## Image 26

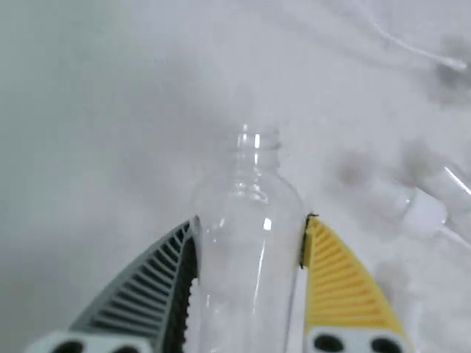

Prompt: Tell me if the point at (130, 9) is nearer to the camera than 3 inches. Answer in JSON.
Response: {"result": false}

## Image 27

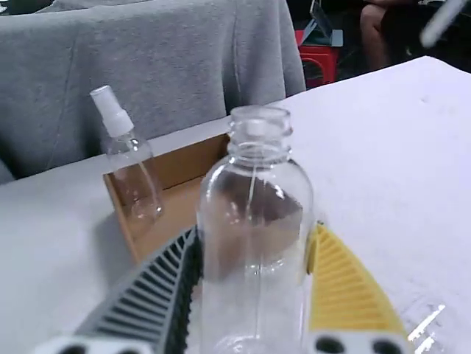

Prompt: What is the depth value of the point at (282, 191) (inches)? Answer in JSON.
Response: {"result_in": 4.4}

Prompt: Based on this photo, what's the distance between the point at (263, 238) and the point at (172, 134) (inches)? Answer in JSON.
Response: {"result_in": 19.6}

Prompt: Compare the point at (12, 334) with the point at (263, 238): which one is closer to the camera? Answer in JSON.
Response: {"result": "point at (263, 238)"}

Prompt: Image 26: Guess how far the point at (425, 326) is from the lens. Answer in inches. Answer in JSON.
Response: {"result_in": 6.8}

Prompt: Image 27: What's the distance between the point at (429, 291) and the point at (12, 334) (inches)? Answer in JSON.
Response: {"result_in": 15.5}

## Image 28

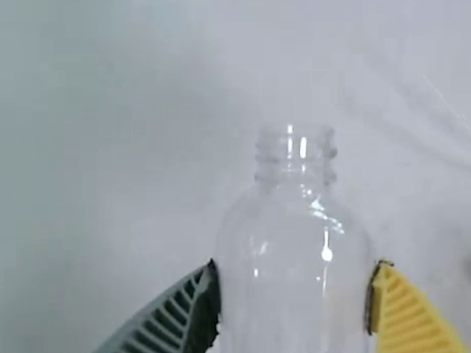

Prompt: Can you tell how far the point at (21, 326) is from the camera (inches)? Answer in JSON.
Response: {"result_in": 9.7}

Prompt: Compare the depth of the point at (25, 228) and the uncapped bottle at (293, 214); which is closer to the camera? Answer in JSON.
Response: {"result": "uncapped bottle at (293, 214)"}

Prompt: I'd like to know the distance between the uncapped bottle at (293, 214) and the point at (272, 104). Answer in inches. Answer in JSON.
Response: {"result_in": 5.2}

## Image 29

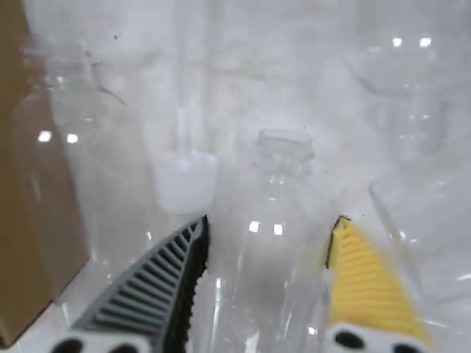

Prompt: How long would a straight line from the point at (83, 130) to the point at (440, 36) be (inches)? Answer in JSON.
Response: {"result_in": 5.4}

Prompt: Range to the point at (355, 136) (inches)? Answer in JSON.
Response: {"result_in": 4.9}

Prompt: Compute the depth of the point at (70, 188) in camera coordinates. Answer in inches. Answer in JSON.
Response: {"result_in": 6.0}

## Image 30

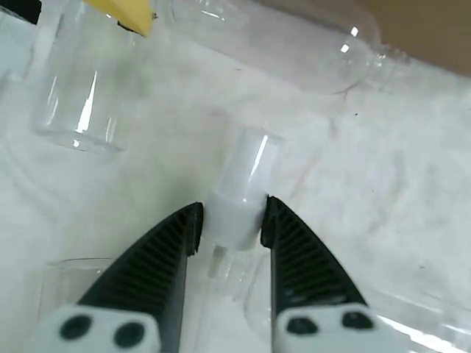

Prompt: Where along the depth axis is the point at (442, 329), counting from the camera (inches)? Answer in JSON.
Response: {"result_in": 5.8}

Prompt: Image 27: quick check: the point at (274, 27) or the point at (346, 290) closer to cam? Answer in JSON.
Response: {"result": "point at (346, 290)"}

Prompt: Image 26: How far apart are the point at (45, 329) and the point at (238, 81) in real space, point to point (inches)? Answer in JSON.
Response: {"result_in": 6.6}

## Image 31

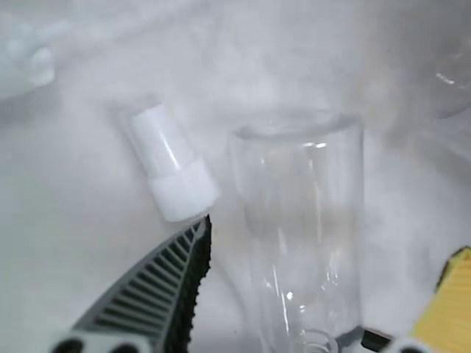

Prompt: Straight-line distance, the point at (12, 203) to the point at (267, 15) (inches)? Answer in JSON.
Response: {"result_in": 5.2}

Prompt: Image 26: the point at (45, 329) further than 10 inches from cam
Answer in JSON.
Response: {"result": false}

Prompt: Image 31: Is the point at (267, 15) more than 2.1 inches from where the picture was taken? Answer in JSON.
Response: {"result": true}

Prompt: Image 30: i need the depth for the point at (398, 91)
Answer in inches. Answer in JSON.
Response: {"result_in": 6.7}

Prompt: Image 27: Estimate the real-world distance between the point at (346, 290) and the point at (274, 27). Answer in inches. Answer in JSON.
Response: {"result_in": 20.8}

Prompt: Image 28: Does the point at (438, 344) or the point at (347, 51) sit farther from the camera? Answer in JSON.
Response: {"result": "point at (347, 51)"}

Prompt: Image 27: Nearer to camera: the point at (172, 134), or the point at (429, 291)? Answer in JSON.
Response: {"result": "point at (429, 291)"}

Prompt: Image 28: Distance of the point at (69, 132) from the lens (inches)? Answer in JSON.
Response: {"result_in": 10.4}

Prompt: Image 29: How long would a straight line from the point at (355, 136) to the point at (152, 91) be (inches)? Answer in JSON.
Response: {"result_in": 3.1}

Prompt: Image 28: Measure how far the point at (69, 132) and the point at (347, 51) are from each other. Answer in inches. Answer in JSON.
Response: {"result_in": 6.2}

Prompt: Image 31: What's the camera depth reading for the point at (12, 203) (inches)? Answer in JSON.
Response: {"result_in": 5.8}

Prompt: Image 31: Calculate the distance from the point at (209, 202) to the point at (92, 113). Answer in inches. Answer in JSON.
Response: {"result_in": 2.4}

